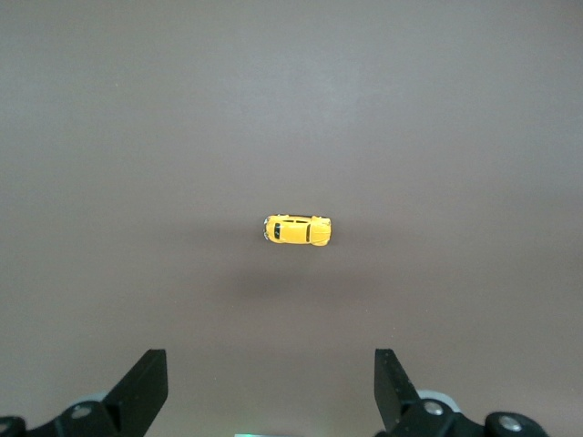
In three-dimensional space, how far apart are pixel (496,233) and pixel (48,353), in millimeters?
About 827 mm apart.
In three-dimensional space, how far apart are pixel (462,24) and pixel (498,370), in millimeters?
About 590 mm apart.
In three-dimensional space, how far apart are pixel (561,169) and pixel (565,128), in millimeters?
About 64 mm apart.
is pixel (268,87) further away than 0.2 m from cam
yes
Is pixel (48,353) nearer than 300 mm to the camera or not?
no
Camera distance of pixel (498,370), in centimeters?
Roughly 63.6 cm.
